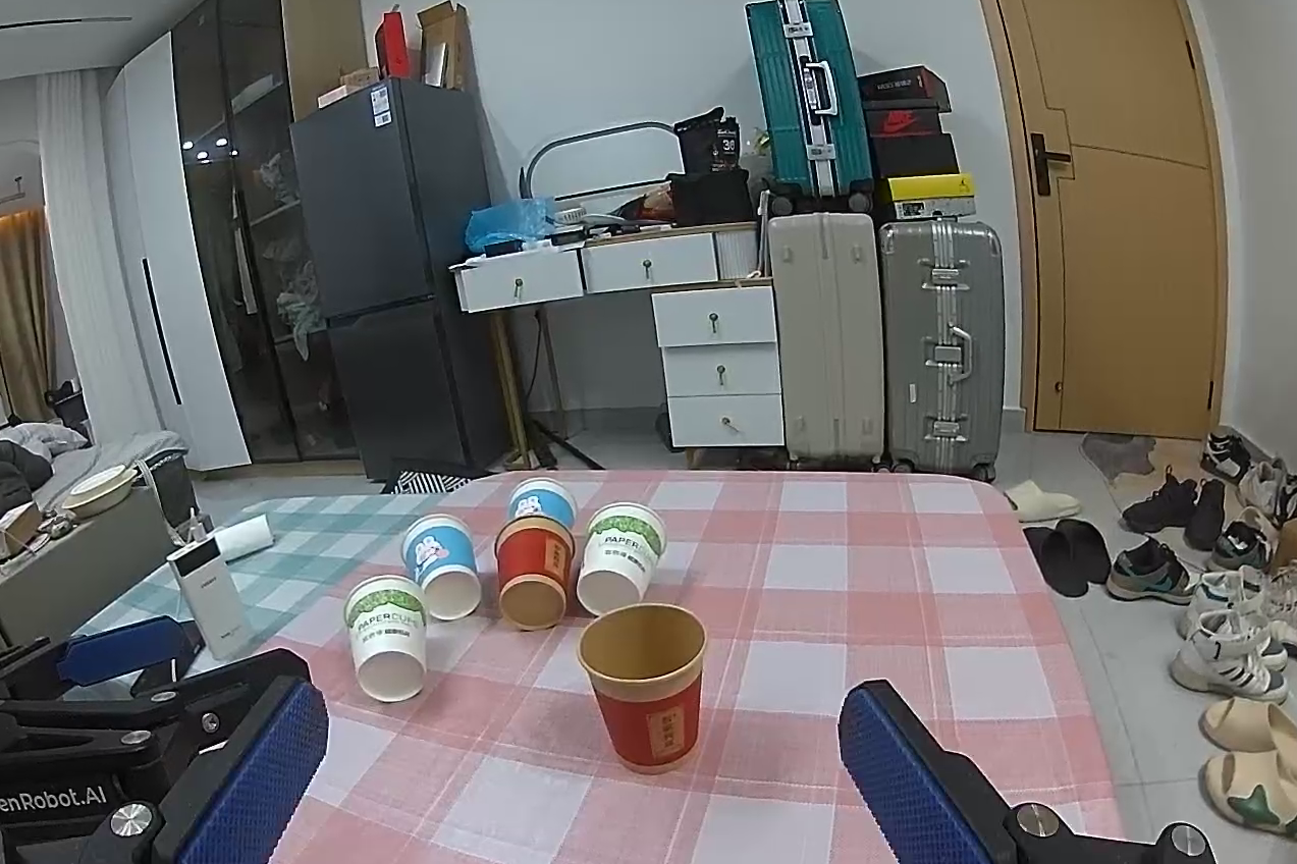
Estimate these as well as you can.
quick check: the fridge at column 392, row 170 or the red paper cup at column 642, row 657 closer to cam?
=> the red paper cup
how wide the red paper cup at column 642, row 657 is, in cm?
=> 6 centimetres
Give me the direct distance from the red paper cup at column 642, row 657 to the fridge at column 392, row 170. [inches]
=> 78 inches
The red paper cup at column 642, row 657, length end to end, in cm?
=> 10 centimetres
